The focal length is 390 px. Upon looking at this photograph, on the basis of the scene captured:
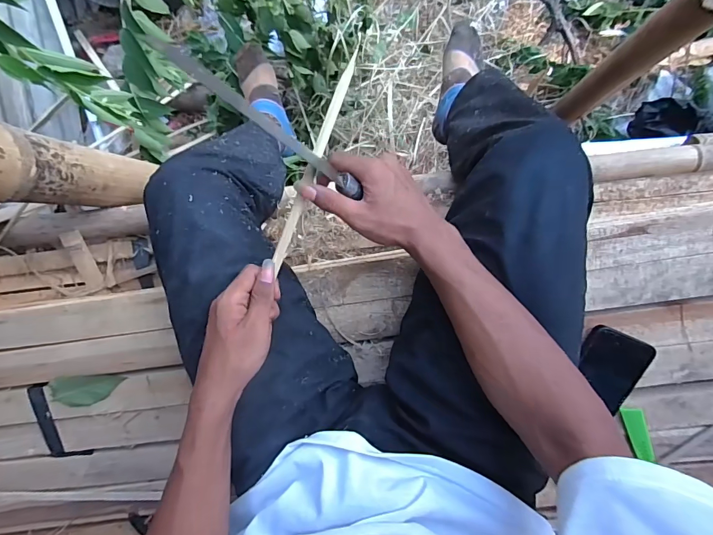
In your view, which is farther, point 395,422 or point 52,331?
point 52,331

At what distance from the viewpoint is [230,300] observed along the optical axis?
1.166 feet

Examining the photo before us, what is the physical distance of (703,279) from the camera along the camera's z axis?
443 millimetres

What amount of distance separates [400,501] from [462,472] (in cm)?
8.1

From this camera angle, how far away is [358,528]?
1.127 feet

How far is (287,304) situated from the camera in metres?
0.421

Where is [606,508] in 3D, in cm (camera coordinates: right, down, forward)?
(16.0, 15.5, 25.1)

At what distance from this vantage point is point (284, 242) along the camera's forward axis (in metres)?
0.375

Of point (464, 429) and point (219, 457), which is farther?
point (464, 429)

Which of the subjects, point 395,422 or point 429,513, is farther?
point 395,422

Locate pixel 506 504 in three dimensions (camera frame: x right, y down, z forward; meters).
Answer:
(0.143, 0.226, 0.372)

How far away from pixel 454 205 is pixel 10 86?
4.153 ft

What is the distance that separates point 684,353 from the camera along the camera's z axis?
1.575 feet

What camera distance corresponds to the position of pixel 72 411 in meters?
0.550

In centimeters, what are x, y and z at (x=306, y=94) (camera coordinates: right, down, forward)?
(-13.5, -46.8, 105.6)

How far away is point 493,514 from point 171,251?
403 mm

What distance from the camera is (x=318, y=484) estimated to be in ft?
1.202

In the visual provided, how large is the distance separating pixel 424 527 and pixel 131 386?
424 millimetres

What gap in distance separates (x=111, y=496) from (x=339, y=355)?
42.9 cm

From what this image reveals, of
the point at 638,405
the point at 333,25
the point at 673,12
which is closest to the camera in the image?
the point at 673,12

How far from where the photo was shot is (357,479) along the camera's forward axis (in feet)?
1.164

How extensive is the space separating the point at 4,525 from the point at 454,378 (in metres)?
0.698

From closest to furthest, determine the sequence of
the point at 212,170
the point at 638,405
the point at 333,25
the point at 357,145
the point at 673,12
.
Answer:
the point at 673,12, the point at 212,170, the point at 638,405, the point at 333,25, the point at 357,145
